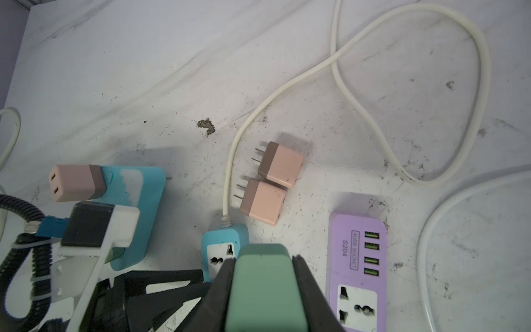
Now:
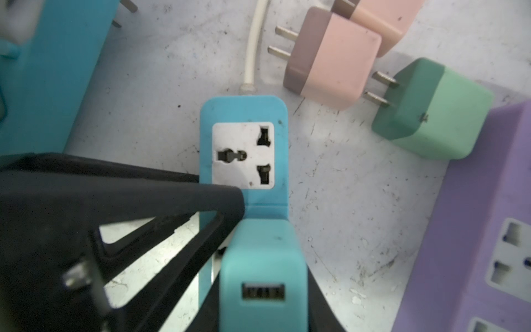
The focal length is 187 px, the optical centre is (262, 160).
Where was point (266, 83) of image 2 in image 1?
[236, 208]
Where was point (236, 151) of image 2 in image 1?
[218, 258]
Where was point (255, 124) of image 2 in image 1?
[225, 244]
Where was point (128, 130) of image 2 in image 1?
[172, 242]
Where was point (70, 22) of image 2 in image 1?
[146, 205]
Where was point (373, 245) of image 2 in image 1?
hidden
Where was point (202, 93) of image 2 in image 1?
[205, 218]
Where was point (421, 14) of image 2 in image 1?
[313, 158]
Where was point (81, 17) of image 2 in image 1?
[150, 201]
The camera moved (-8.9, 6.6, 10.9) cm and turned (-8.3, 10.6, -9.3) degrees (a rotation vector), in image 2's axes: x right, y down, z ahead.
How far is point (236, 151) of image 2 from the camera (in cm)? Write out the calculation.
Match in image 1: (218, 258)
Lens distortion: small, but non-square pixels can throw off triangulation
Depth ≈ 10.2 cm
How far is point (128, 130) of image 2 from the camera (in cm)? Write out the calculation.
Match in image 1: (172, 242)
Lens distortion: small, but non-square pixels can throw off triangulation
Depth ≈ 13.7 cm
